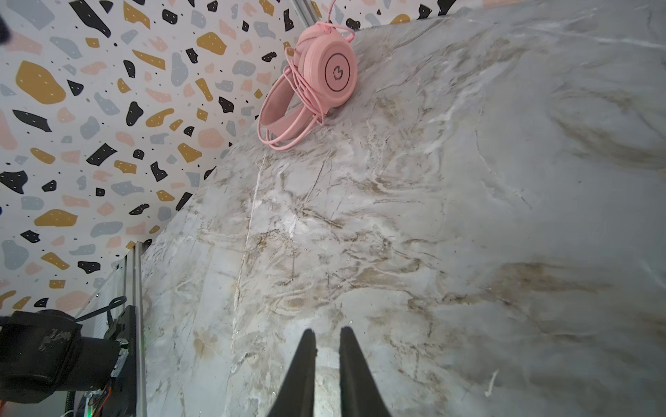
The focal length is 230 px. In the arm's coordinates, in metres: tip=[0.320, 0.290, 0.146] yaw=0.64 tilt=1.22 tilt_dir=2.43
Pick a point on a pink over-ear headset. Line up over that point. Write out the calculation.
Pink over-ear headset: at (320, 74)
Where the gripper would land: (408, 373)
Error right in the picture ≈ -0.032 m
Error up in the picture ≈ 0.353 m
Picture right, in the arm's axes = (cos(yaw), sin(yaw)) = (cos(0.64), sin(0.64)) = (0.802, 0.597)
Picture up, in the arm's axes = (-sin(yaw), cos(yaw)) = (-0.597, 0.802)
Move = error right × picture right + error up × picture up = -0.032 × (0.802, 0.597) + 0.353 × (-0.597, 0.802) = (-0.236, 0.264) m
New position = tip + move = (0.320, 0.290) + (-0.236, 0.264) = (0.084, 0.554) m
Distance to move = √((-0.236)² + 0.264²) = 0.354 m
Lined up before moving (within 0.02 m)? 0.354 ≥ 0.02, so no
